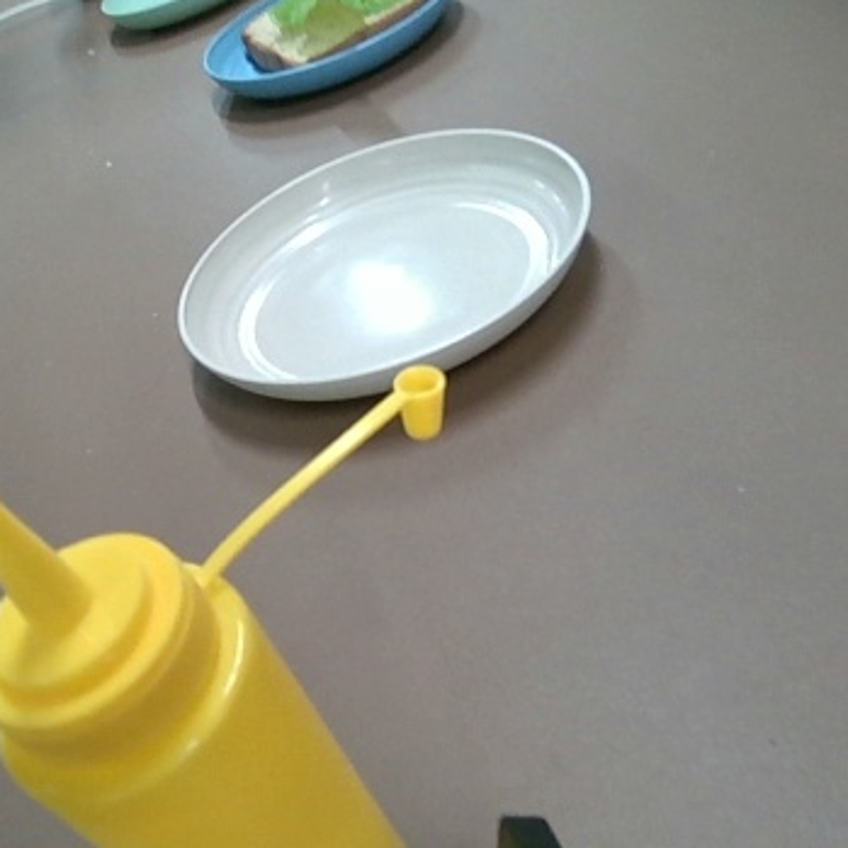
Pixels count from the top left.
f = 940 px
Which side of the frame, left or right, is free of the yellow squeeze bottle at (144, 700)? Answer: Right.
If you pull the yellow squeeze bottle at (144, 700) toward the centre of the photo, on which side of it are you, left or right? Answer: Right.
